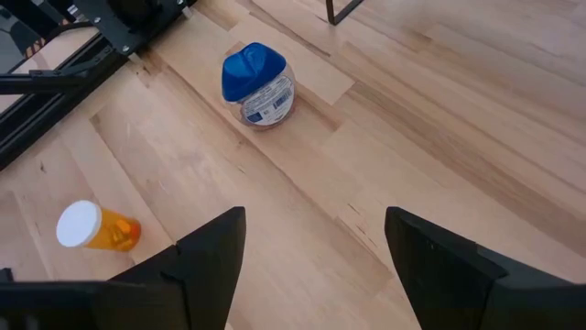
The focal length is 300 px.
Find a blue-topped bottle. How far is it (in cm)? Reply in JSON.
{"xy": [257, 72], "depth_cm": 27.2}
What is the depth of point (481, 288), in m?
0.061
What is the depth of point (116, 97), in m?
0.432
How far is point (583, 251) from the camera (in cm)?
23.5
